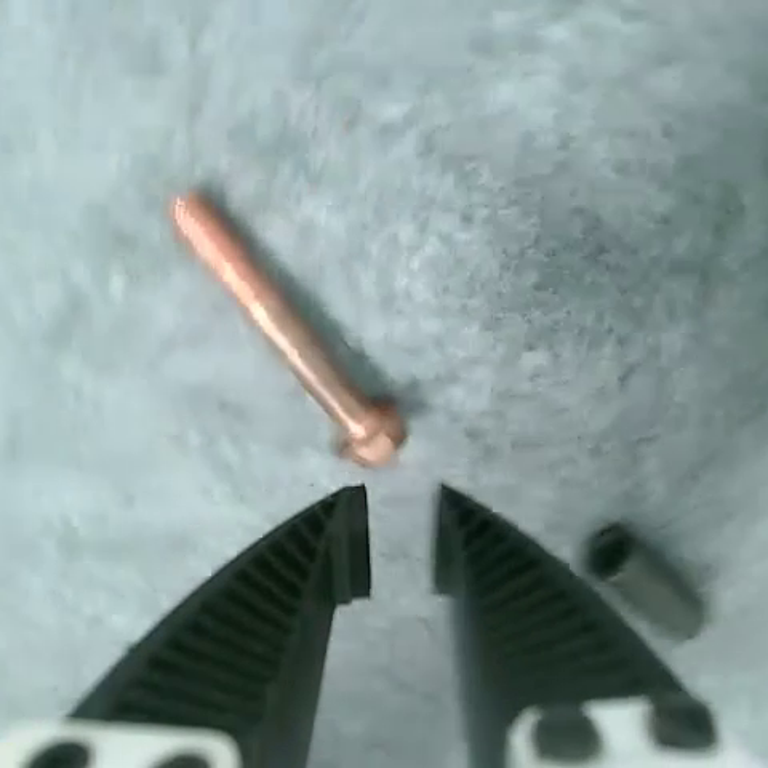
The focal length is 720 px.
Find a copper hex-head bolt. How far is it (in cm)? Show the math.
Pixel: (372, 424)
Opposite edges: (173, 220), (393, 457)
Span in pixels = sqrt((393 - 173)^2 + (457 - 220)^2) = 323 px
Real span ≈ 7.5 cm
Distance = focal length * real span / span in pixels = 720 * 7.5 / 323 = 16.7 cm
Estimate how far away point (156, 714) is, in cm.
8.0
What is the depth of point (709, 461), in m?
0.192
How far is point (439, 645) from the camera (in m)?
0.219
